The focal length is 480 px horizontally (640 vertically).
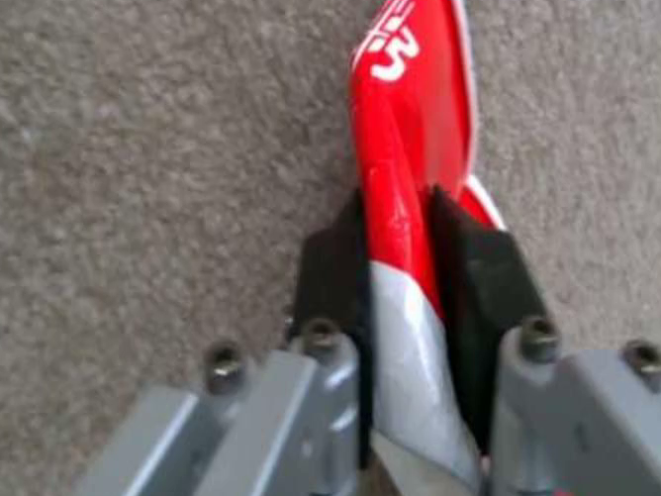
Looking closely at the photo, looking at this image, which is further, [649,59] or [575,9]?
[649,59]

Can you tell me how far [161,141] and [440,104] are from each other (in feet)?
0.229

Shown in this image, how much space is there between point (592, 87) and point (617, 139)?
0.026m

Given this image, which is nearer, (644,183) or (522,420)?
(522,420)

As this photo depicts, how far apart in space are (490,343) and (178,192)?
0.253 feet

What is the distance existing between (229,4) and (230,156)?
28 mm

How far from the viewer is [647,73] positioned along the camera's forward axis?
198 millimetres

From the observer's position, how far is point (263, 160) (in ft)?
0.419

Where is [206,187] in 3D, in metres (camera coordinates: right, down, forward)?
(-0.031, -0.011, 0.122)

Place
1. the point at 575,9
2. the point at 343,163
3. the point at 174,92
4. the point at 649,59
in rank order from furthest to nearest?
1. the point at 649,59
2. the point at 575,9
3. the point at 343,163
4. the point at 174,92

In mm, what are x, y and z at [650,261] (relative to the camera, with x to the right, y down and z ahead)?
(153, 5, 221)

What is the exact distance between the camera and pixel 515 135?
16.1 centimetres

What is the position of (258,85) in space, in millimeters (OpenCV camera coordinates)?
(-18, -31, 124)

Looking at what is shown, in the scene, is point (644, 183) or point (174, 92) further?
point (644, 183)

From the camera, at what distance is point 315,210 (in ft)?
0.449

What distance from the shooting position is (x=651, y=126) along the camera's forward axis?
0.205 metres

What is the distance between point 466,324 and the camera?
0.094 m

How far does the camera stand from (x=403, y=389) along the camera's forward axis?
9.7 centimetres

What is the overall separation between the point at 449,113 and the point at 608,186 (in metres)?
0.106

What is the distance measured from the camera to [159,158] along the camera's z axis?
11.6 cm

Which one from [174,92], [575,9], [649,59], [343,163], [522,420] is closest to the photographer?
[522,420]

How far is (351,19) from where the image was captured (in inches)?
5.16
